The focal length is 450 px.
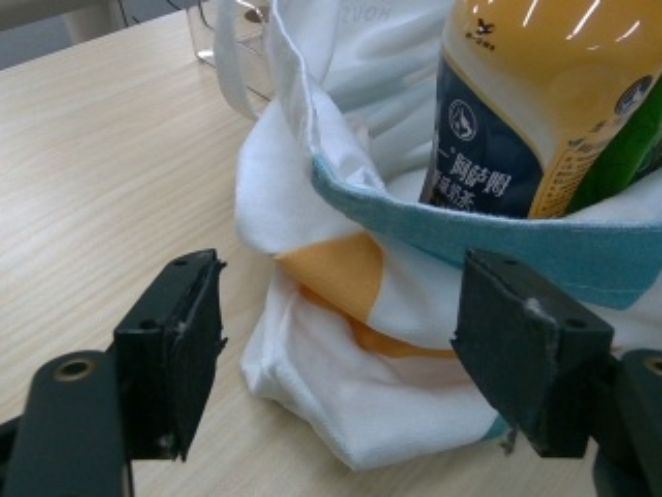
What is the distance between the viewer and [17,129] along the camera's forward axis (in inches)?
12.33

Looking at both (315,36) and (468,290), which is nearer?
(468,290)

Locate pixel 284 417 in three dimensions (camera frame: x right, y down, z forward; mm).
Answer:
(-19, 67, 176)

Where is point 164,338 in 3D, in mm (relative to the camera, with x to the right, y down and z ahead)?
(-26, 14, 68)

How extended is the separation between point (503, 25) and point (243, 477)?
16.6 cm

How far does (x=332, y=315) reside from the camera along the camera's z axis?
0.180 meters

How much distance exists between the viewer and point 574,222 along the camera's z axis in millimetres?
108

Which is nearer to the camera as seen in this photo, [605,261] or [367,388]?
[605,261]

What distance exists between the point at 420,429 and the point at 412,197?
147mm

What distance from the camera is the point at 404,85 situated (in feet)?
0.978

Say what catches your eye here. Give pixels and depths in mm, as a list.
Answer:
- bottle (536,102): 125 mm

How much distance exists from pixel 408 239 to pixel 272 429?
0.311 ft

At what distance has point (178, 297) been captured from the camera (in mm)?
78

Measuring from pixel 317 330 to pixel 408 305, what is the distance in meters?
0.043

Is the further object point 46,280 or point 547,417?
point 46,280

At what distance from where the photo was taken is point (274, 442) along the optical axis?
170 millimetres

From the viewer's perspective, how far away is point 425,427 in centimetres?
15.1

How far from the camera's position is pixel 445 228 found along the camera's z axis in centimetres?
11.2
